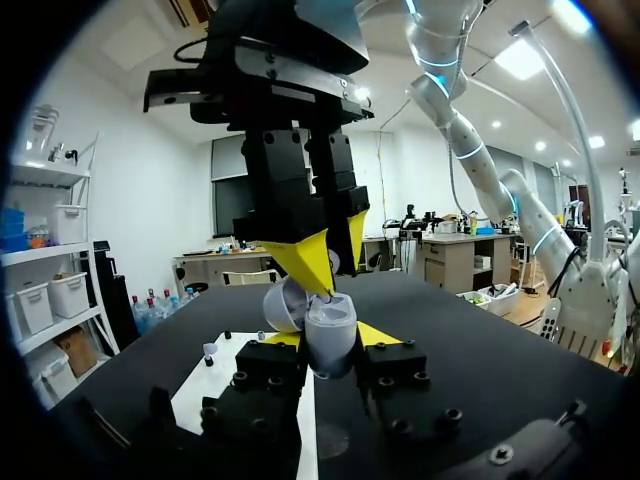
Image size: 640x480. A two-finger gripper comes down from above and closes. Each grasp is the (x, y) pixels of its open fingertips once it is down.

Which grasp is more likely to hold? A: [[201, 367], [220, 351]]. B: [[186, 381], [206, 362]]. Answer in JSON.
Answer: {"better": "A", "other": "finger_hits_object"}

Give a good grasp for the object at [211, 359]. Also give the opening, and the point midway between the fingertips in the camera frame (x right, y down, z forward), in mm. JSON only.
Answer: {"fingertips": [[191, 365], [234, 356]], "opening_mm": 63, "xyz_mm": [-152, 153, 213]}

